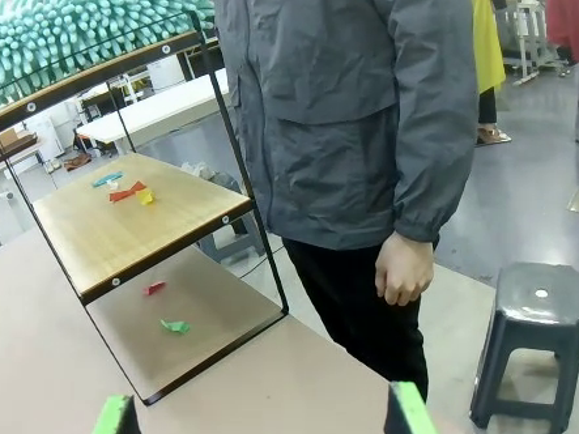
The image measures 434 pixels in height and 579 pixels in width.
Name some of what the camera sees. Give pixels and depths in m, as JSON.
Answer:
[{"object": "person", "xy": [345, 84], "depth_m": 0.598}]

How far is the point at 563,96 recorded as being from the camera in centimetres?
338.5

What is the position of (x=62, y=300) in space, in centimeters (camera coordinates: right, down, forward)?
(-38.8, 13.7, 72.9)

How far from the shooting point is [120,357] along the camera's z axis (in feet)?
1.852

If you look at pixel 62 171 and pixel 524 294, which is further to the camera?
pixel 62 171

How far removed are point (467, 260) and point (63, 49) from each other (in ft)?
6.003

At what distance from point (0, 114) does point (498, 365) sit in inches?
47.33

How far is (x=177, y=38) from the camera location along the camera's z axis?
15.80 inches

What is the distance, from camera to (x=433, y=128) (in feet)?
1.780

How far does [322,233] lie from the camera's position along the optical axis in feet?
2.419

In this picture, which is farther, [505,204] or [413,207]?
[505,204]

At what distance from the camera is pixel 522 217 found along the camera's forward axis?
206.3 cm

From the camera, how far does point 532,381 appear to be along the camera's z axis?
123.8 cm

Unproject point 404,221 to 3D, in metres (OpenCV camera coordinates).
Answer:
(0.148, 0.004, 0.594)

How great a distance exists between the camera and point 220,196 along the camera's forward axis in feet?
1.695

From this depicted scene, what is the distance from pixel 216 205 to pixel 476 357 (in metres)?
1.283

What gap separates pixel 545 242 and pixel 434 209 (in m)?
1.585

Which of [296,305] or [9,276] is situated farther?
[296,305]
